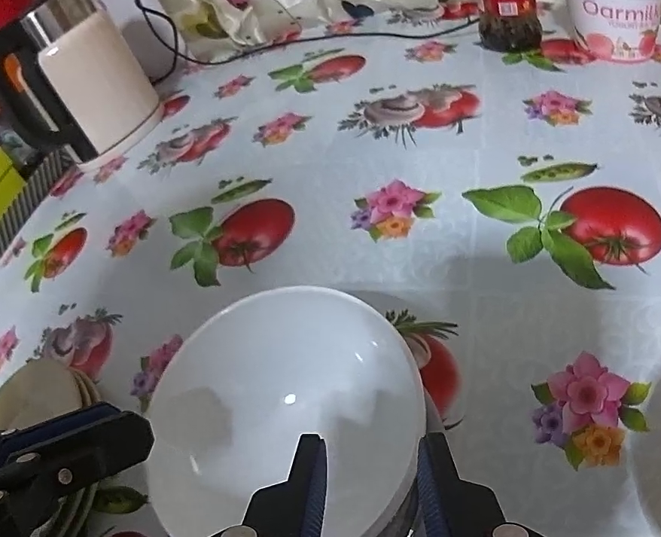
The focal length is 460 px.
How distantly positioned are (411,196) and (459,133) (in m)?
0.078

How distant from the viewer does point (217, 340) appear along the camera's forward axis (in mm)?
178

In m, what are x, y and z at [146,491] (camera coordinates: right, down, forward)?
(-0.109, 0.124, 0.230)

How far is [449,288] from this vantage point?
25.0 centimetres

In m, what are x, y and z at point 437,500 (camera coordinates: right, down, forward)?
(0.022, 0.048, 0.085)

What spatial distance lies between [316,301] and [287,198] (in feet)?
0.636

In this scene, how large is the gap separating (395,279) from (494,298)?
0.058m

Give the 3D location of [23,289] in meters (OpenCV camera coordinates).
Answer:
(-0.339, 0.012, 0.430)

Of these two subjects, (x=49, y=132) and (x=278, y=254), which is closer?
(x=278, y=254)

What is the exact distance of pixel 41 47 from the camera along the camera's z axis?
431mm

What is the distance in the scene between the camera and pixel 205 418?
0.173 metres

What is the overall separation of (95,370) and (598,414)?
324mm

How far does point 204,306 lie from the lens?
305 mm

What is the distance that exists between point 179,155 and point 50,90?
7.97 inches

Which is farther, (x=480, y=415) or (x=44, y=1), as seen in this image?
(x=44, y=1)

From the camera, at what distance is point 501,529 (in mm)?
70

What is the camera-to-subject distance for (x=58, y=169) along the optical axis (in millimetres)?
598

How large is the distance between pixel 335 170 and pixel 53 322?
281 mm

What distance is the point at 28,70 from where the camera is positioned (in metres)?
0.432

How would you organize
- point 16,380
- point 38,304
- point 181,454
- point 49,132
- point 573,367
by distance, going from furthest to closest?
point 49,132 > point 38,304 > point 16,380 > point 573,367 > point 181,454

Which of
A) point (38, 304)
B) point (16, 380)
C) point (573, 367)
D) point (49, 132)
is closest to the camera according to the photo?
point (573, 367)

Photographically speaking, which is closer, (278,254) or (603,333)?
(603,333)

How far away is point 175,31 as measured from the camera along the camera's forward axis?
607 millimetres
